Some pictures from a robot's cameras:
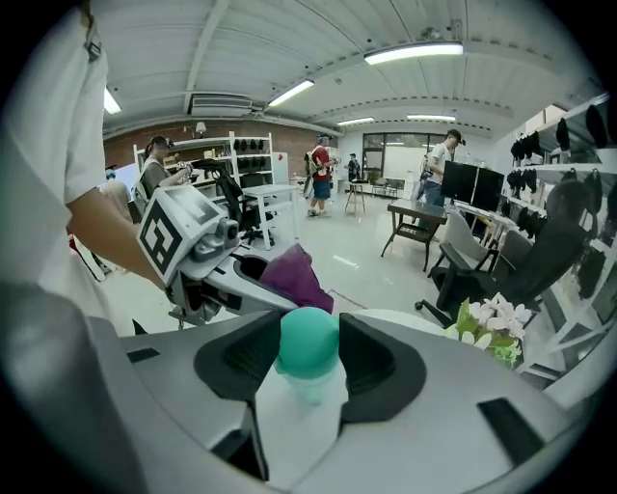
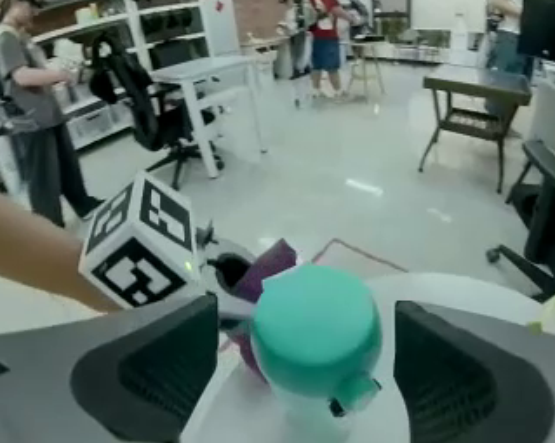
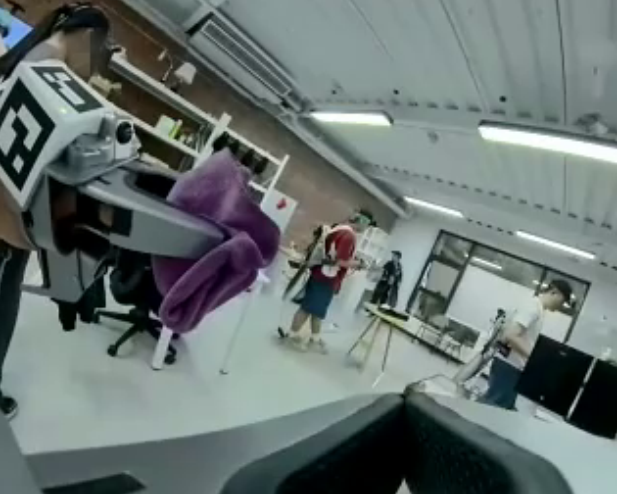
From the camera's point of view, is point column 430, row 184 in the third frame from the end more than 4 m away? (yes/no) no
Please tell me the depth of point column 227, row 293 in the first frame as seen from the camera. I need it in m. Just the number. 0.12
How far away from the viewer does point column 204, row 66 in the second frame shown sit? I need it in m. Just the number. 1.70
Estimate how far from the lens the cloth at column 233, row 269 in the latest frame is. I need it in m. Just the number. 0.21
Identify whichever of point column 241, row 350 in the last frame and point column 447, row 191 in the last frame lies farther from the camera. point column 447, row 191 in the last frame
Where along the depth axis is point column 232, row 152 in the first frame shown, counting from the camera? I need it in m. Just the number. 2.85
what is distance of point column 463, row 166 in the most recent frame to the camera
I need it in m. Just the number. 3.56
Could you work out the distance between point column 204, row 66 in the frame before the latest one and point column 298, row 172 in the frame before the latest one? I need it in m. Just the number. 1.06
